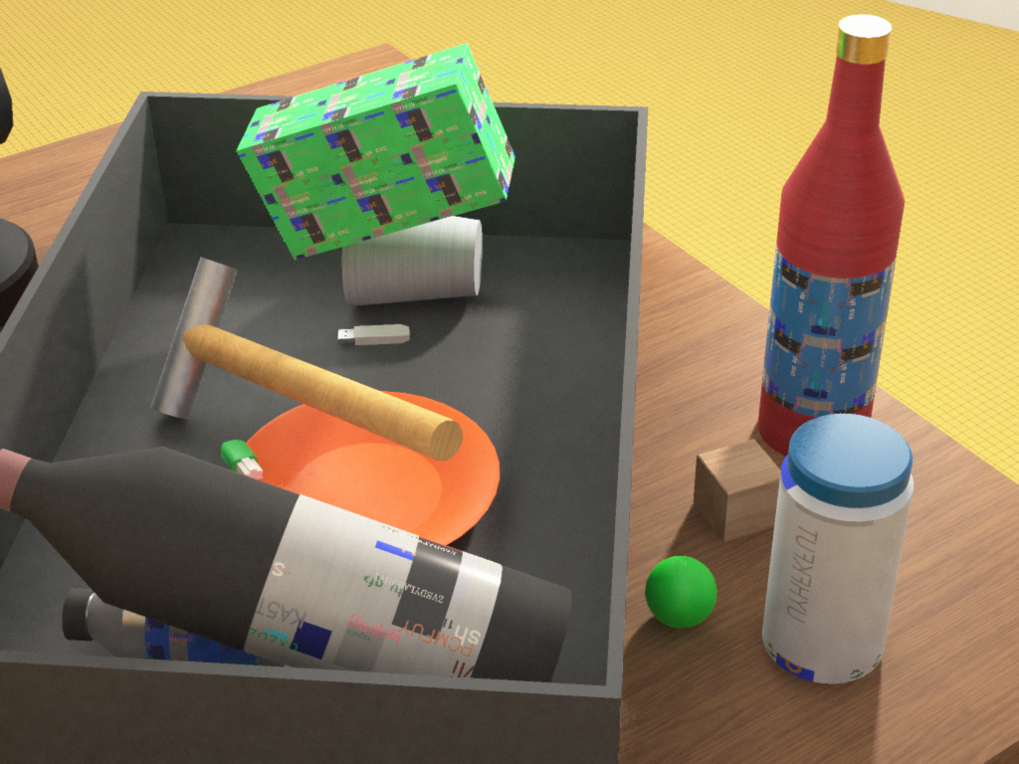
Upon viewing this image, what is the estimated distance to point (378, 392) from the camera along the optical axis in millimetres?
978

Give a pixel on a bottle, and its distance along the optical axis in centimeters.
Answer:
(284, 570), 82.8 centimeters

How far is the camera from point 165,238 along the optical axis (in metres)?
1.327

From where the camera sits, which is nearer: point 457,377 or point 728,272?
point 457,377

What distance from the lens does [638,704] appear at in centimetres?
92.9

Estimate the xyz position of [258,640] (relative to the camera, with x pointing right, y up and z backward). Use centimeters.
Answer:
(-13.0, -13.4, -83.9)

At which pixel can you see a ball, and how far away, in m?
[681,592], 0.949 m

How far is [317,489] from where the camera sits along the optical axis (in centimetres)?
107.0

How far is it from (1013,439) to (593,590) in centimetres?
147.4

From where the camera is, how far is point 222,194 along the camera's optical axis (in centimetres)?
132.4

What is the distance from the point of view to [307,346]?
1.205 meters

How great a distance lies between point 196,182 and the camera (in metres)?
1.320

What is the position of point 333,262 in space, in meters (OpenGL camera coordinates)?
(-0.140, 0.096, -1.296)

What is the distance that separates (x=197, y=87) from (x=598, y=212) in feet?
6.822

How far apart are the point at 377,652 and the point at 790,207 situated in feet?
1.260

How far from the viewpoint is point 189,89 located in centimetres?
320.6

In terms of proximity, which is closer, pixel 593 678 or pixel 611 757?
pixel 611 757

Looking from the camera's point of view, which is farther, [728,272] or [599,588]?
[728,272]

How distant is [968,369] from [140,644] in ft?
5.853
